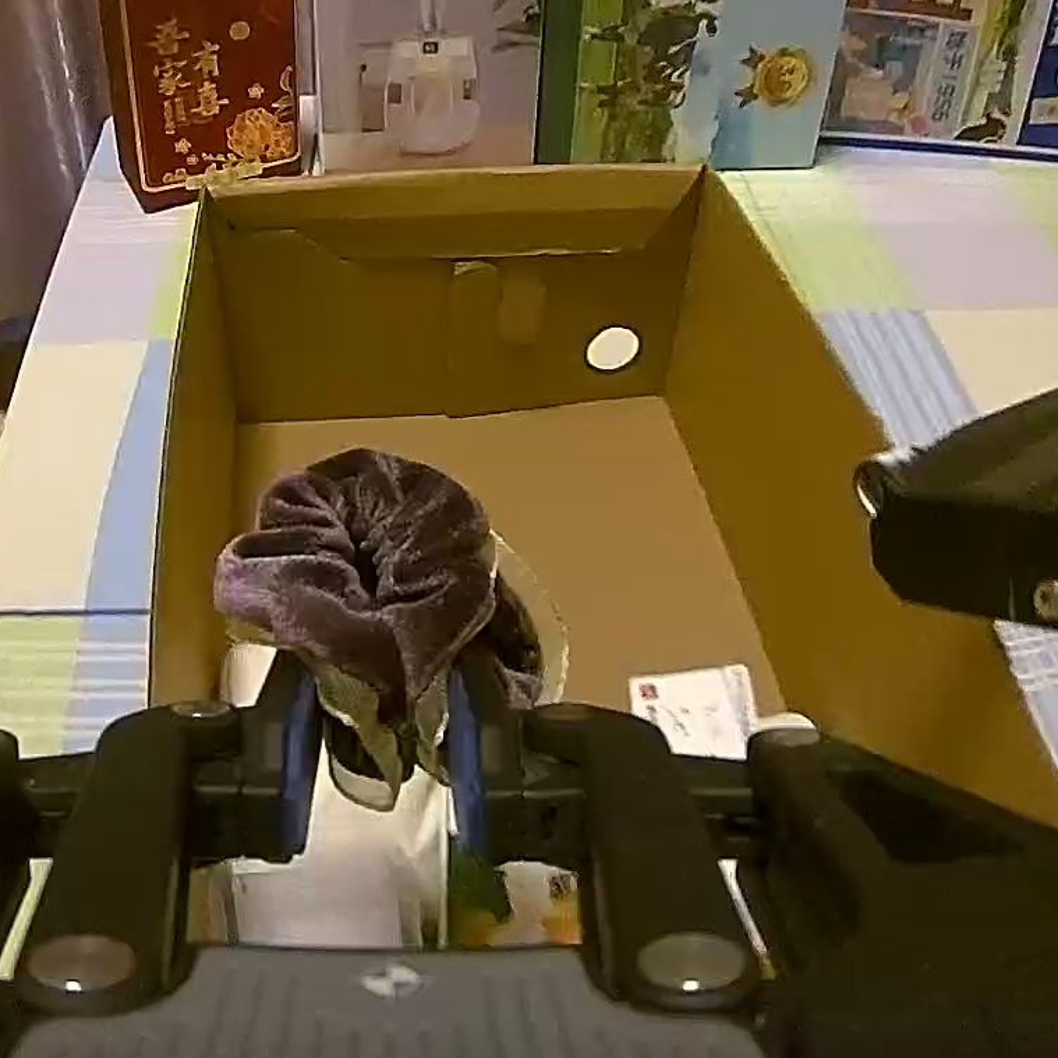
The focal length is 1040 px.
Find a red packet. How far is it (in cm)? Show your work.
Pixel: (202, 46)
Edge pixels: (112, 78), (295, 57)
Size in the image = sqrt((295 - 112)**2 + (78 - 57)**2) = 184 px
Physical size ~ 10.9 cm
Depth = focal length * physical size / size in the image = 1040 * 10.9 / 184 = 61.6 cm
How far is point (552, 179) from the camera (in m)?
0.408
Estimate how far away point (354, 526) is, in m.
0.156
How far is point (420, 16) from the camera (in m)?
0.569
